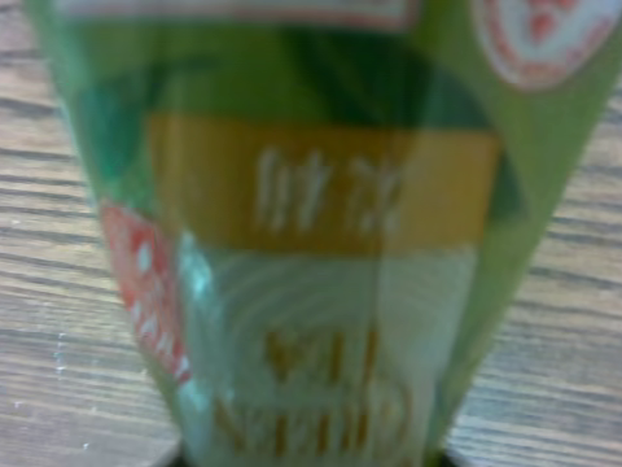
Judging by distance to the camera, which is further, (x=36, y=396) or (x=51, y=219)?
(x=36, y=396)

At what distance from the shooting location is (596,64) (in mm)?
73

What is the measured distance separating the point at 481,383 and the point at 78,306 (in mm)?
112

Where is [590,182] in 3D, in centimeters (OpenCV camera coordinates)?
(5.6, -1.0, 8.4)

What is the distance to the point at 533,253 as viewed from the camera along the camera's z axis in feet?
0.303

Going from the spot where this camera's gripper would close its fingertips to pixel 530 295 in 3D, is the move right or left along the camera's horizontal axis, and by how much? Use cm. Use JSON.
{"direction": "right", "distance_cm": 5.1}

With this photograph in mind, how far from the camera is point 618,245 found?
0.089 metres

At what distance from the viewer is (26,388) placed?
0.450 feet

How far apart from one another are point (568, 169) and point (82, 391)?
5.85 inches

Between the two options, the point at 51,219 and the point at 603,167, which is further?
the point at 51,219

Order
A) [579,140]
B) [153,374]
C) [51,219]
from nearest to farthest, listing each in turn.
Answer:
[579,140] → [51,219] → [153,374]

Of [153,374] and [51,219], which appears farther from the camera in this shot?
[153,374]

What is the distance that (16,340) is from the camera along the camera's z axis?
4.99 inches

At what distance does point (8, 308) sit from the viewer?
0.120m

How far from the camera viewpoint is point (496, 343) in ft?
0.345

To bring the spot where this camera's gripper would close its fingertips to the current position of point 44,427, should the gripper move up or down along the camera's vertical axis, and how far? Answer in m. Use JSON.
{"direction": "down", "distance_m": 0.033}

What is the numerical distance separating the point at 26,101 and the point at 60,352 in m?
0.075

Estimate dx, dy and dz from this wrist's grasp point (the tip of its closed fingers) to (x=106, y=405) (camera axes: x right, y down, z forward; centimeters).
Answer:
(-6.7, 2.1, 4.1)

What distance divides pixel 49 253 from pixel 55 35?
0.055 meters

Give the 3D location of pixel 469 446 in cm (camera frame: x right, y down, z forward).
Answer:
(4.8, 6.4, 12.5)

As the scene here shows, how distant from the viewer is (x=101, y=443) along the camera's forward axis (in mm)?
146

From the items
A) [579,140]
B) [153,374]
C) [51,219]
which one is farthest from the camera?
[153,374]

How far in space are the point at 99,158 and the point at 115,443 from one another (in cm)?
10.6

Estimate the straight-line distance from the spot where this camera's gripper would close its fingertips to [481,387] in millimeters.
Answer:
49

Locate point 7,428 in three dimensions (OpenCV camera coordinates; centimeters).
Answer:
(-10.8, 7.0, 14.9)

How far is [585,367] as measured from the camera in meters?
0.106

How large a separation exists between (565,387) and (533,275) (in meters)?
0.038
